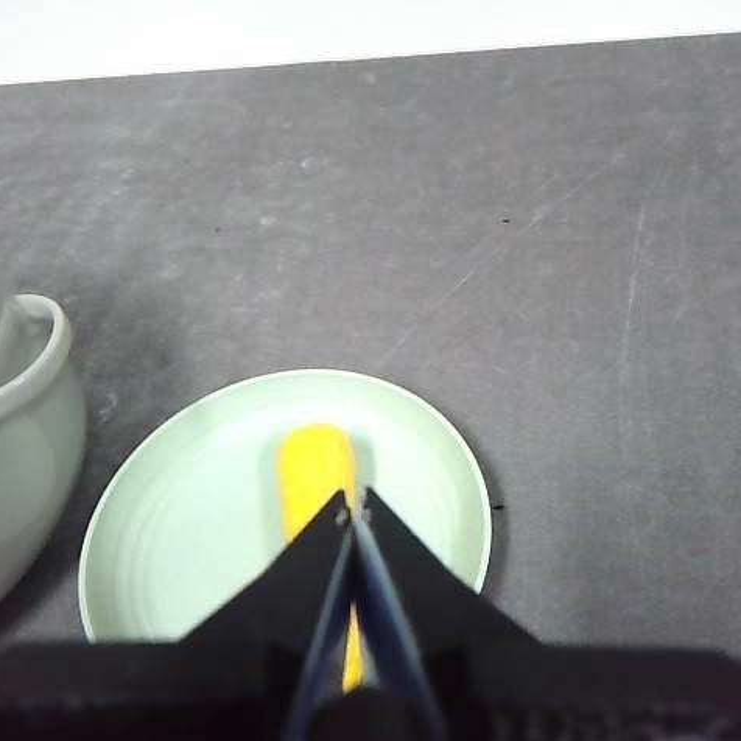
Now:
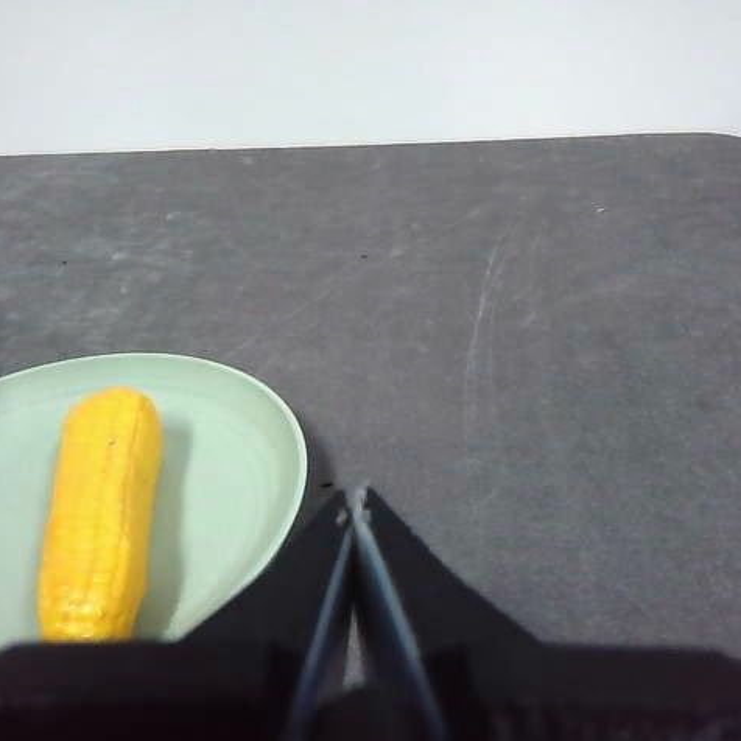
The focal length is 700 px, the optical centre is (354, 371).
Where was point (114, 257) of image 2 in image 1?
[262, 223]
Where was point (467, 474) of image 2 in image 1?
[627, 500]
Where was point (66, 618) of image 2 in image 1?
hidden
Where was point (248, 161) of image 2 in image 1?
[370, 78]
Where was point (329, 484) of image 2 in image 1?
[499, 507]
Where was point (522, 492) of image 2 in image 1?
[679, 523]
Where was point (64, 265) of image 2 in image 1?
[218, 233]
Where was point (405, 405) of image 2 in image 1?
[563, 417]
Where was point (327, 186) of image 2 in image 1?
[458, 116]
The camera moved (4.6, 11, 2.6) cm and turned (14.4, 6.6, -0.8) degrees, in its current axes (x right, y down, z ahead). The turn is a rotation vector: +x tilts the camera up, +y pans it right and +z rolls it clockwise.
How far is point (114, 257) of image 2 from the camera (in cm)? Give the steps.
Same point in image 1: (262, 223)
Lens distortion: small
Corrected for the turn = (262, 223) rotated by (-14.4, -6.6, 0.8) degrees = (182, 398)
Shift in y = 398 - 257 = 141 px
Pixels from centre = 398 - 371 = 27 px
Depth = (focal length * move down - pixels from centre * move ahead) / shift = (700 * 11 - 27 * 2.6) / 141 = (7700 - 70.2) / 141 = 7629.8 / 141 = 54.1 cm
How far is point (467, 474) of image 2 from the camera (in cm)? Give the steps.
Same point in image 1: (627, 500)
Lens distortion: small
Corrected for the turn = (627, 500) rotated by (-14.4, -6.6, 0.8) degrees = (552, 690)
Shift in y = 690 - 474 = 216 px
Pixels from centre = 690 - 371 = 319 px
Depth = (focal length * move down - pixels from centre * move ahead) / shift = (700 * 11 - 319 * 2.6) / 216 = (7700 - 829.4) / 216 = 6870.6 / 216 = 31.8 cm
